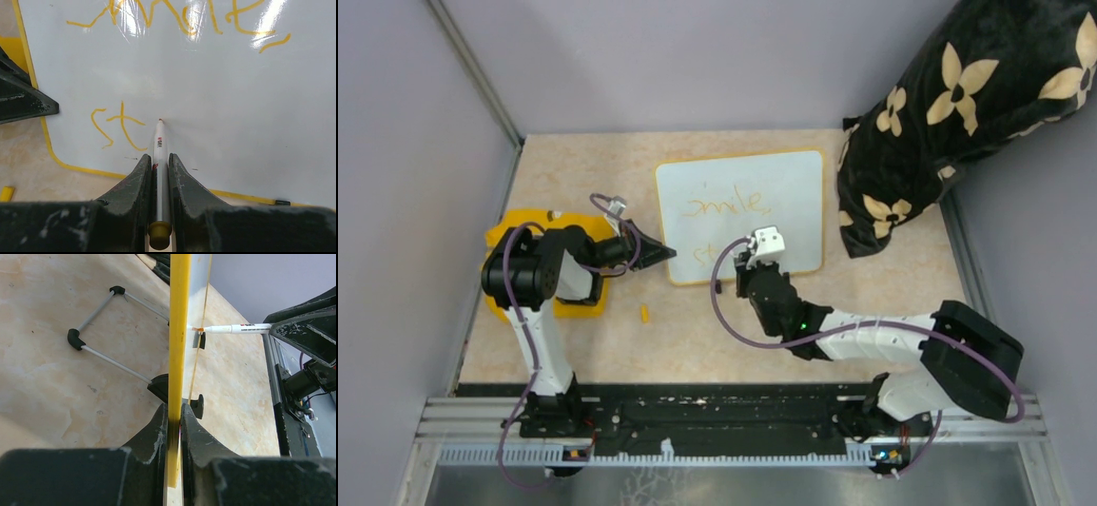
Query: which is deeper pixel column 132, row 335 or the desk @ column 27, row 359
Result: Pixel column 132, row 335.
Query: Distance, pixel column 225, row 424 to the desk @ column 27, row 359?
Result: 25.7 cm.
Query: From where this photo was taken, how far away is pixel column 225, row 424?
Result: 32.8 cm.
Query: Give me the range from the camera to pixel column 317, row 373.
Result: 49.9 cm.
